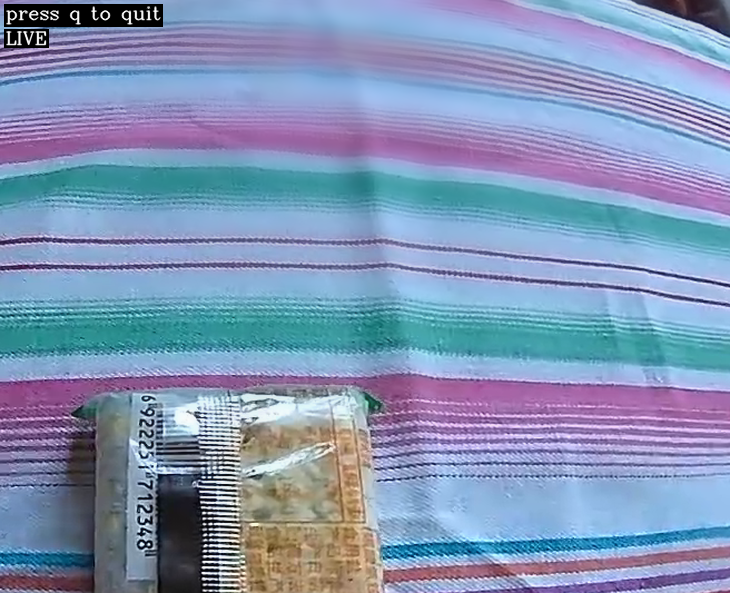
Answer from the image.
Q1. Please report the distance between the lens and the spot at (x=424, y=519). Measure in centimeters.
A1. 13.3 cm

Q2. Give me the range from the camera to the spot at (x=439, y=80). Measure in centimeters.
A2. 22.6 cm

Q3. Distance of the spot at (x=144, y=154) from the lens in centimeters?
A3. 17.9 cm

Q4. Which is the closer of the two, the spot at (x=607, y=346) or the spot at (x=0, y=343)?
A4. the spot at (x=0, y=343)

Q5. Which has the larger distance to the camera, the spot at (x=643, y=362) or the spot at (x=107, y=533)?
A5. the spot at (x=643, y=362)

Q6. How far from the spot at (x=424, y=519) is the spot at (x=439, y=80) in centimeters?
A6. 15.2 cm

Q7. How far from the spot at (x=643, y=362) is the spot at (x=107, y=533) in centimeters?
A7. 13.8 cm

